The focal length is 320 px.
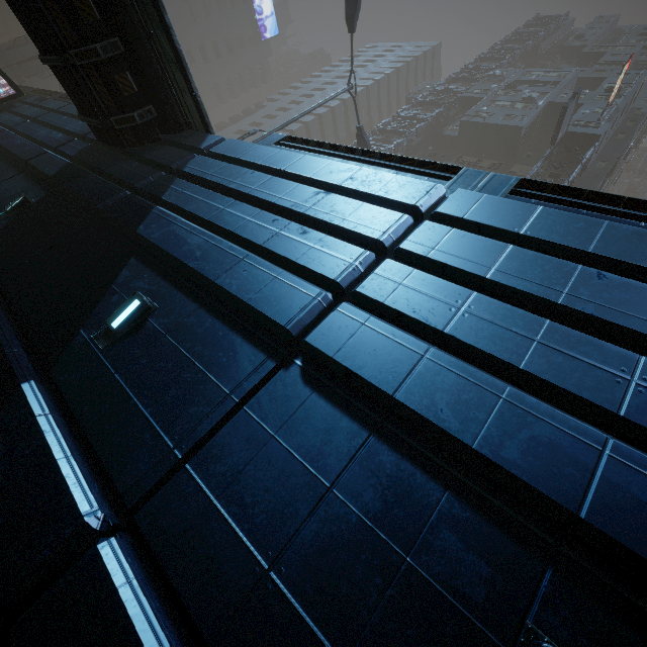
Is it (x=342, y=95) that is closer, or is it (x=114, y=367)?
(x=114, y=367)

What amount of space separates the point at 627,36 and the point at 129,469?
76324mm

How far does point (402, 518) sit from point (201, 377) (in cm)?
257

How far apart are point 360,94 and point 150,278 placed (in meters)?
61.0

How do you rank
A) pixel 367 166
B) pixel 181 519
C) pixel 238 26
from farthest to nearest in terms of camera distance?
1. pixel 238 26
2. pixel 367 166
3. pixel 181 519

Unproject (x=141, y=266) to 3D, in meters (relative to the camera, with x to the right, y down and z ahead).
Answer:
(-3.11, -0.97, 5.52)

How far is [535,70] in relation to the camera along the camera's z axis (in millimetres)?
37312

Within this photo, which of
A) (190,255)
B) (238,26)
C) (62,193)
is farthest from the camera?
(238,26)

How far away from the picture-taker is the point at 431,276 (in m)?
3.90

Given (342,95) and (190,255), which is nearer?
(190,255)

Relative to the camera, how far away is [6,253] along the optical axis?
6711mm

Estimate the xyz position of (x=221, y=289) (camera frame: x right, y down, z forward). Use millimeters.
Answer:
(-1402, -467, 4465)

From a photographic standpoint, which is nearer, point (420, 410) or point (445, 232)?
point (420, 410)

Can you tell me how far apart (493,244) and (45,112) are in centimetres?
1928

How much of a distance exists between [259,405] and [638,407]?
3314 millimetres

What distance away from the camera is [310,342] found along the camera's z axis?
3.58m

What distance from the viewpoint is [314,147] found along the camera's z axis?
8.28 meters

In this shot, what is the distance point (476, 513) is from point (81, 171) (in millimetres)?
11051

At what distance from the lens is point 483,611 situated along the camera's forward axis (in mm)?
2162

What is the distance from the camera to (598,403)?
266cm

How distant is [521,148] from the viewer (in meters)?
31.8

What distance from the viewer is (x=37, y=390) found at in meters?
3.95

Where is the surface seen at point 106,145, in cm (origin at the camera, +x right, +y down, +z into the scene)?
(-648, -533, 966)
